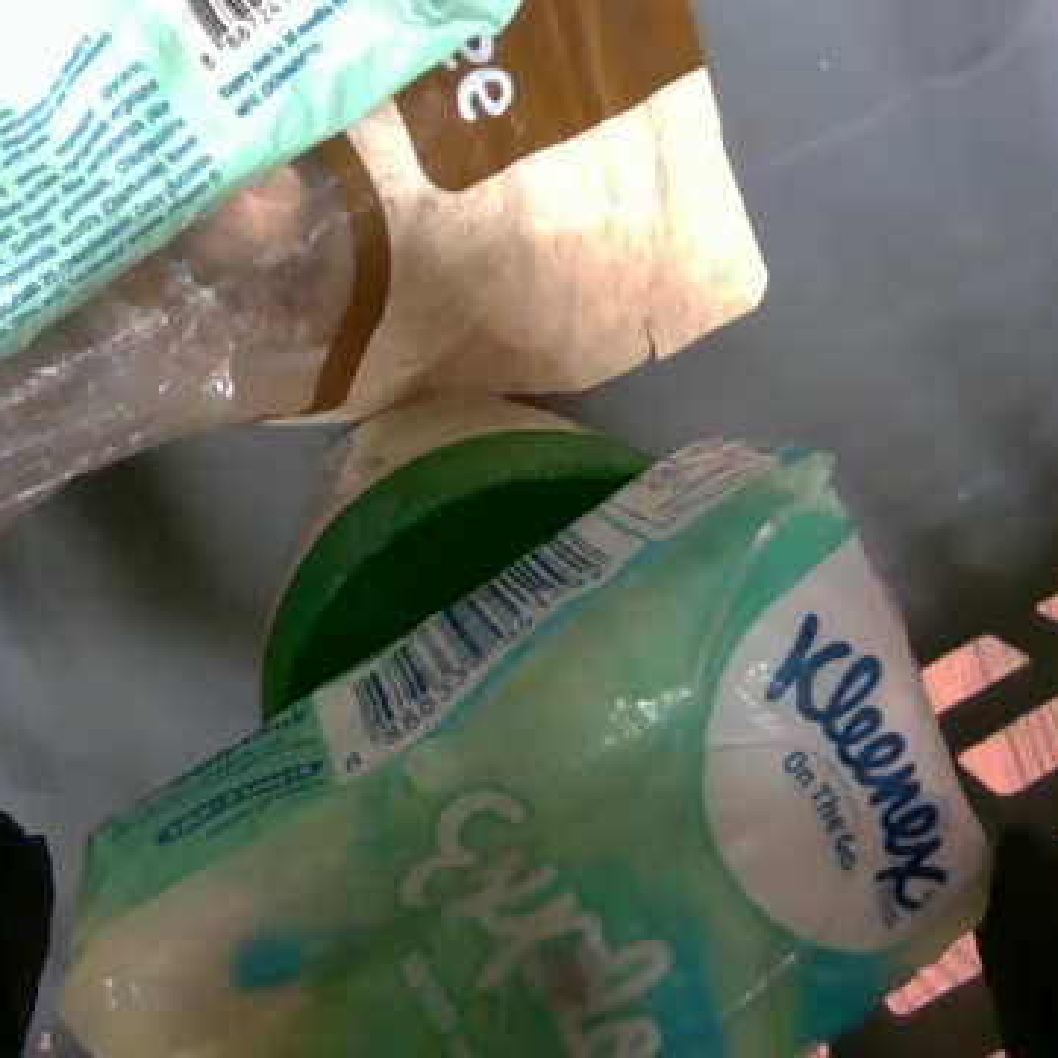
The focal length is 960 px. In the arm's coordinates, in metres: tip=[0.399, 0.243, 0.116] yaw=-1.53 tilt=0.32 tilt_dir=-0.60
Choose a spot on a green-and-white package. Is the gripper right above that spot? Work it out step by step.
Green-and-white package: pixel (595, 836)
Going straight down, the gripper lands at: (481, 869)
Gap right in the image ≈ 0.005 m
Gap up in the image ≈ 0.014 m
Image right, in the arm's axes = (cos(yaw), sin(yaw)) = (cos(-1.53), sin(-1.53)) = (0.041, -0.999)
Image up, in the arm's axes = (-sin(yaw), cos(yaw)) = (0.999, 0.041)
Move = gap right × image right + gap up × image up = 0.005 × (0.041, -0.999) + 0.014 × (0.999, 0.041) = (0.014, -0.004) m
Goal = tip + move = (0.399, 0.243) + (0.014, -0.004) = (0.413, 0.239) m
Distance to move = √(0.014² + (-0.004)²) = 0.015 m
Lined up (within 0.02 m)? 0.015 < 0.02, so yes
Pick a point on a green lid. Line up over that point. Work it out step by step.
Green lid: pixel (477, 501)
Going straight down, the gripper lands at: (481, 869)
Gap right in the image ≈ 0.000 m
Gap up in the image ≈ 0.035 m
Image right, in the arm's axes = (cos(yaw), sin(yaw)) = (cos(-1.53), sin(-1.53)) = (0.041, -0.999)
Image up, in the arm's axes = (-sin(yaw), cos(yaw)) = (0.999, 0.041)
Move = gap right × image right + gap up × image up = 0.000 × (0.041, -0.999) + 0.035 × (0.999, 0.041) = (0.035, 0.001) m
Goal = tip + move = (0.399, 0.243) + (0.035, 0.001) = (0.434, 0.244) m
Distance to move = √(0.035² + 0.001²) = 0.035 m
Already lined up (within 0.02 m)? 0.035 ≥ 0.02, so no
